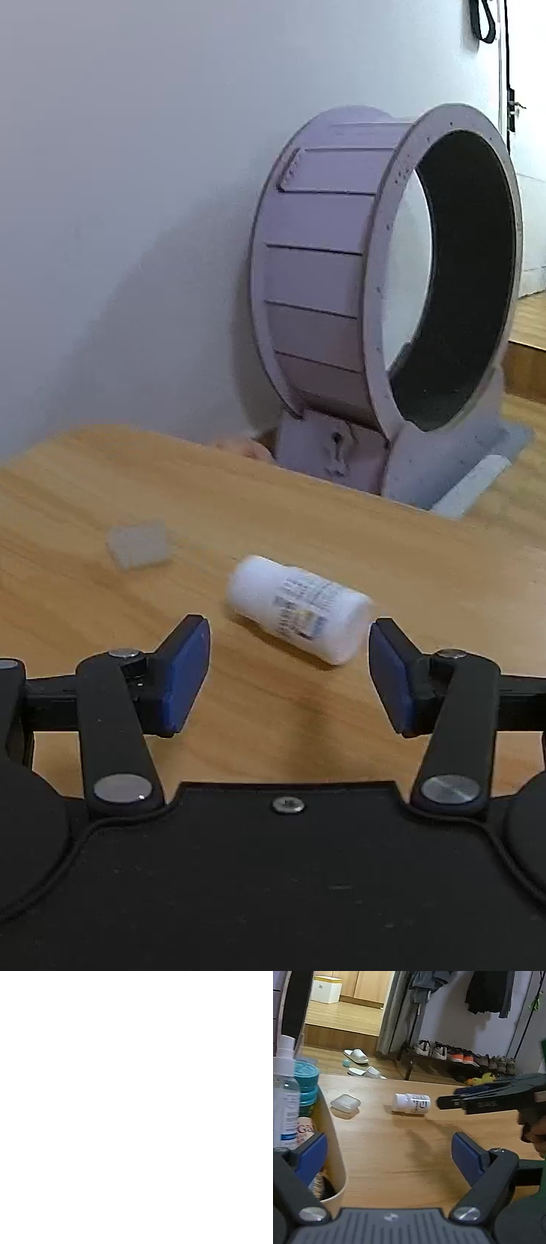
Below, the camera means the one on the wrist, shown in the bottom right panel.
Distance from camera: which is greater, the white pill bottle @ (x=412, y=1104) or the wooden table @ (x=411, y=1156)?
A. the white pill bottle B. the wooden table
A
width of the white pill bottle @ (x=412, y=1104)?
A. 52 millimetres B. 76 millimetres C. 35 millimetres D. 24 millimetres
C
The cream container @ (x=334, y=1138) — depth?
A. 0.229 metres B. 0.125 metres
A
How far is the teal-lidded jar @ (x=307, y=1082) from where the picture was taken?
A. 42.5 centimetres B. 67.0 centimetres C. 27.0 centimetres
C
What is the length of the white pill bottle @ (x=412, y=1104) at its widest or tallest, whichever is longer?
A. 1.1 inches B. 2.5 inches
B
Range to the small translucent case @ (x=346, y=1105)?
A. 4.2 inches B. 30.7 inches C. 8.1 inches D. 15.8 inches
D
